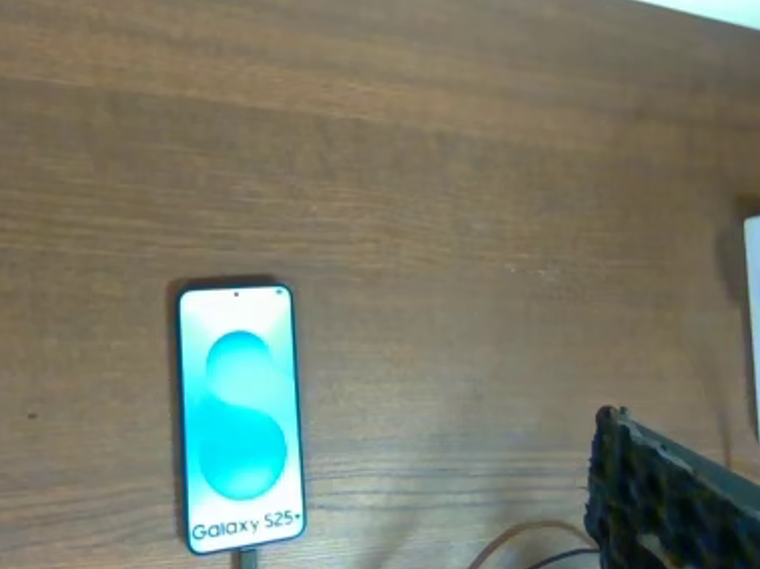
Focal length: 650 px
my fingertips and the phone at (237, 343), less than 700 millimeters apart? yes
